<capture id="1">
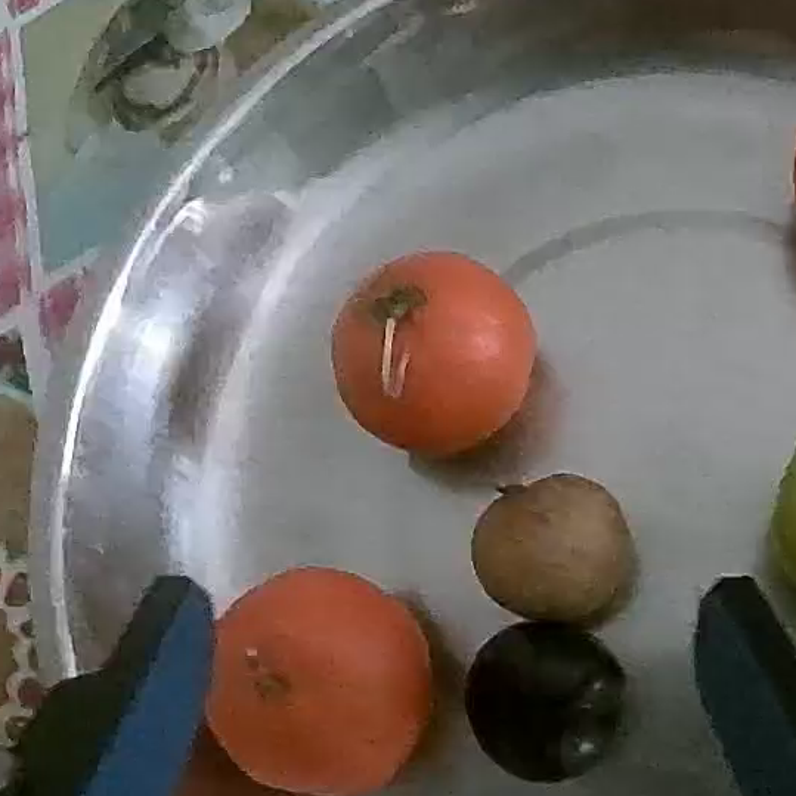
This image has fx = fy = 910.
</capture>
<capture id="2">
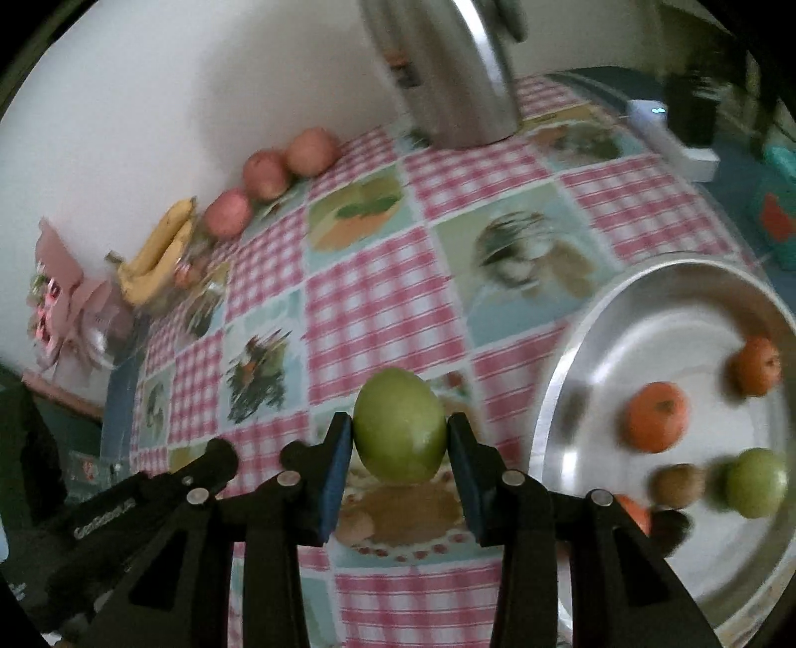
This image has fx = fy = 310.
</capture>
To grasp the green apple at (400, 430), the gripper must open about 0.04 metres.
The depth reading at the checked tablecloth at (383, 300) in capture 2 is 0.23 metres.
